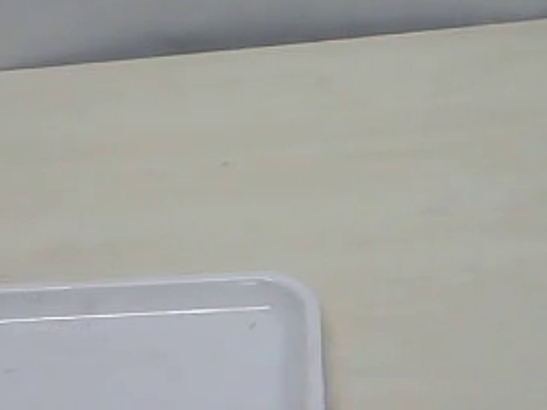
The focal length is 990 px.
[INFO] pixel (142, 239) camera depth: 509 mm.
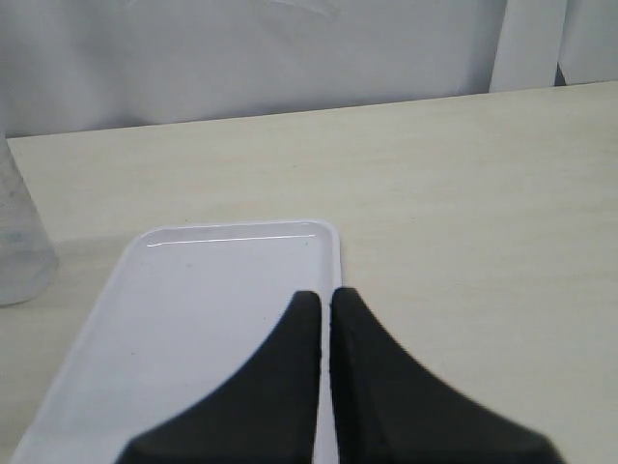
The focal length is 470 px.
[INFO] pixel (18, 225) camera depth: 381 mm.
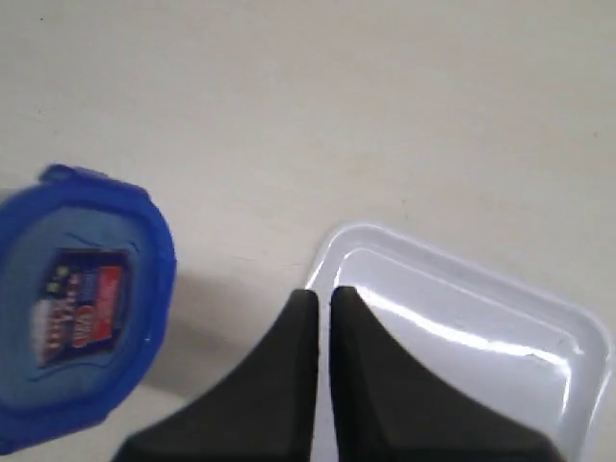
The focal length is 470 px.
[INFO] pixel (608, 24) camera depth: 363 mm.
